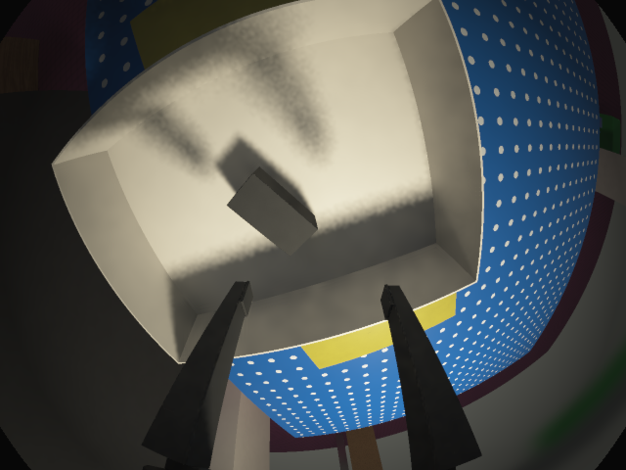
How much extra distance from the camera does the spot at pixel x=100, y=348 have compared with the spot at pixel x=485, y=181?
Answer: 10.0 centimeters, approximately.
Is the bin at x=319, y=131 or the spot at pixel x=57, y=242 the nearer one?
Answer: The bin at x=319, y=131.
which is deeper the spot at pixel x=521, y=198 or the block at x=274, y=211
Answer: The spot at pixel x=521, y=198 is the more distant one.
